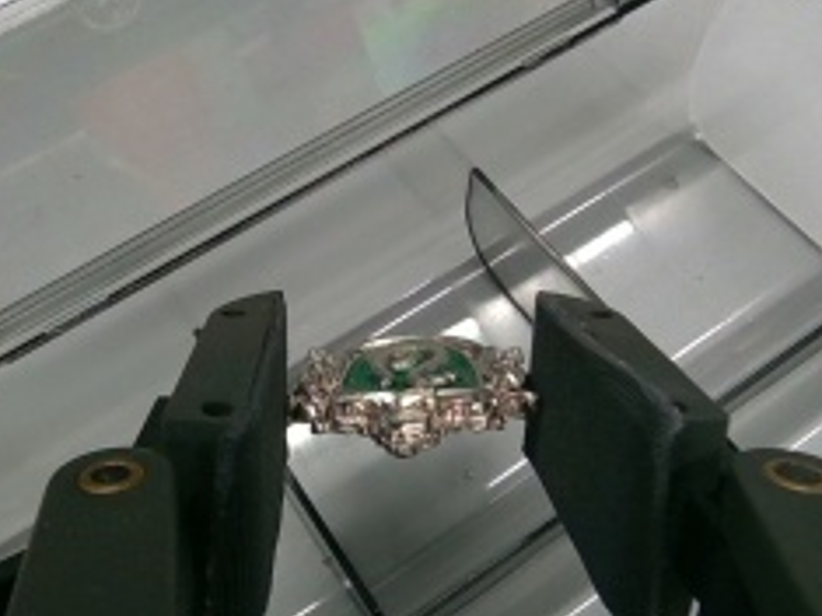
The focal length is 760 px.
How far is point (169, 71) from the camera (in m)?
0.188
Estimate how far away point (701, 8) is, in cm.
14.3
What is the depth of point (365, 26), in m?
0.190
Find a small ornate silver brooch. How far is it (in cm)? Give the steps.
Pixel: (400, 393)
Edges: (295, 397), (533, 397)
Size in the image = 533 - 295 = 238 px
Physical size ≈ 3.1 cm
Depth = focal length * physical size / size in the image = 760 * 3.1 / 238 = 9.9 cm
